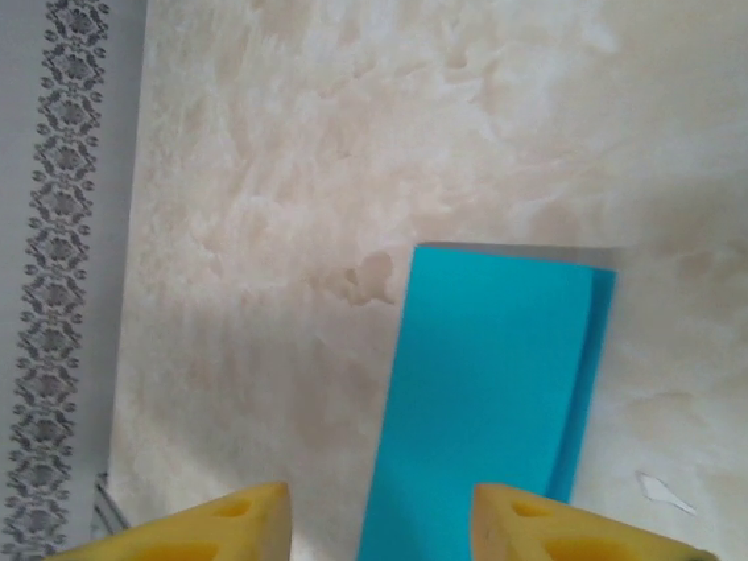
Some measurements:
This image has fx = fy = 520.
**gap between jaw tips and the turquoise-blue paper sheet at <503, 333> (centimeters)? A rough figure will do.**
Roughly 11 centimeters

